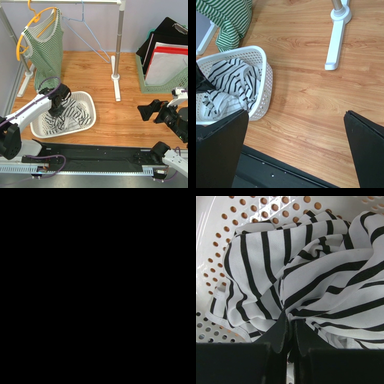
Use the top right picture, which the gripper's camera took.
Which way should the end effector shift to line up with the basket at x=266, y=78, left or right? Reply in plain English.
Left.

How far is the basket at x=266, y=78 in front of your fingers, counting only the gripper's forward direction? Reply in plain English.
I'd say 0.263 m.

